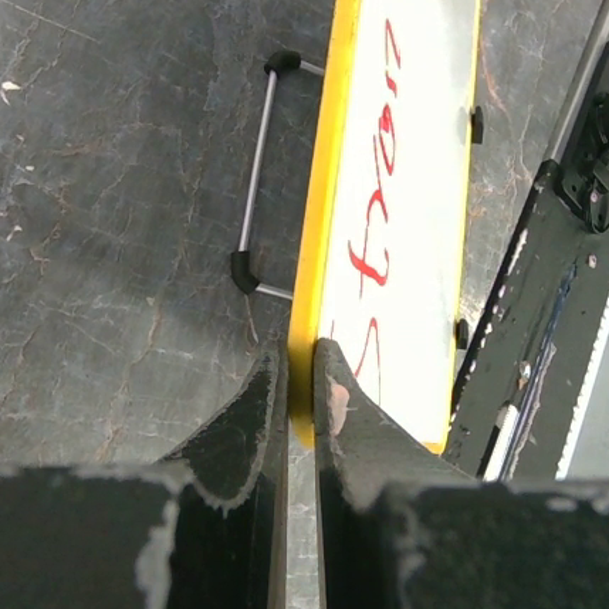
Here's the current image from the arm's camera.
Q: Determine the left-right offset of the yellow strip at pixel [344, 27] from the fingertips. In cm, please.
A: 1.1 centimetres to the right
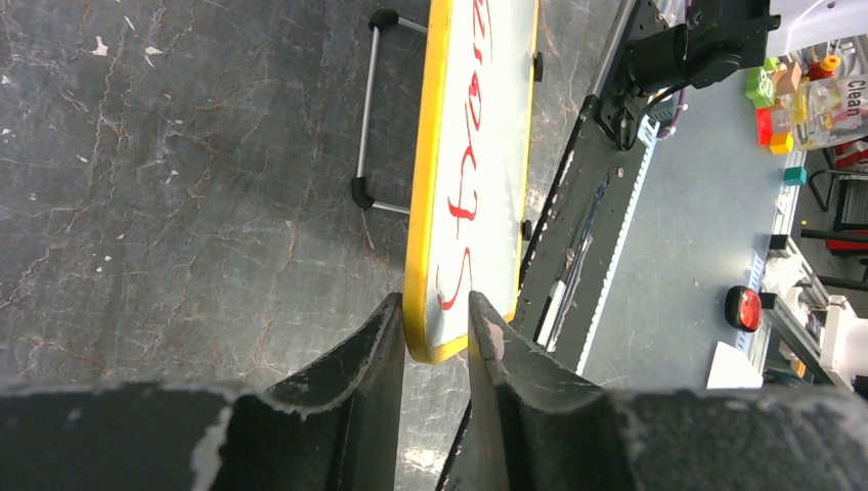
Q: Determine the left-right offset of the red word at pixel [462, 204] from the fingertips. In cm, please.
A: 1.0 centimetres to the right
